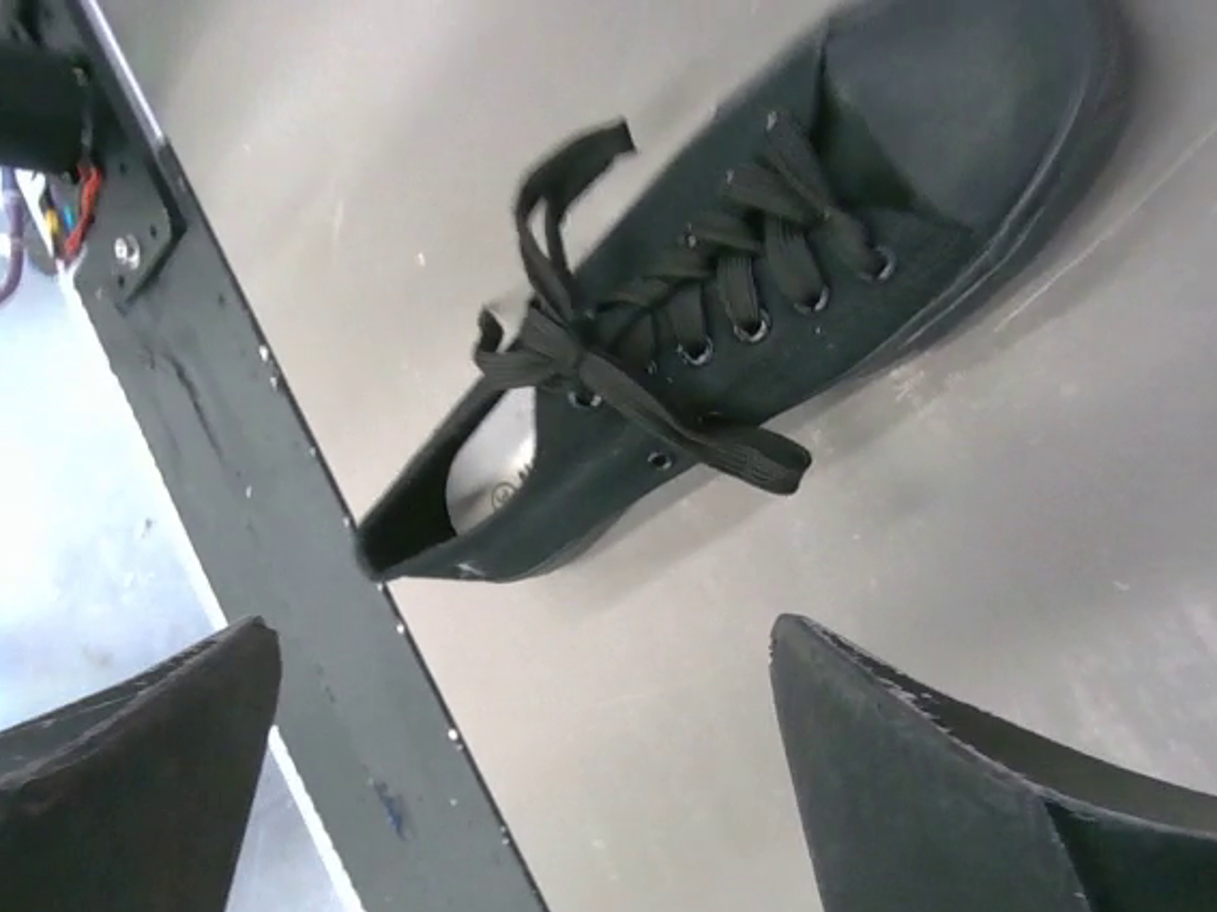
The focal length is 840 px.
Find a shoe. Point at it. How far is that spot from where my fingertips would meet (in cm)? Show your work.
Where the fingertips would meet: pixel (523, 636), depth ≈ 14.9 cm
Shoe: pixel (872, 187), depth ≈ 20.4 cm
Ahead = object depth - fingertip depth = 20.4 - 14.9 = 5.5 cm
Right of the fingertips ≈ 8.4 cm
Down from the fingertips ≈ -10.2 cm
Straight-line distance = sqrt(ahead^2 + right^2 + down^2) = sqrt(5.5^2 + 8.4^2 + (-10.2)^2) = 14.3 cm
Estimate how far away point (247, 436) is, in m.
0.423
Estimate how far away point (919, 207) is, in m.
0.199
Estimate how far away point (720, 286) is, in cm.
22.3
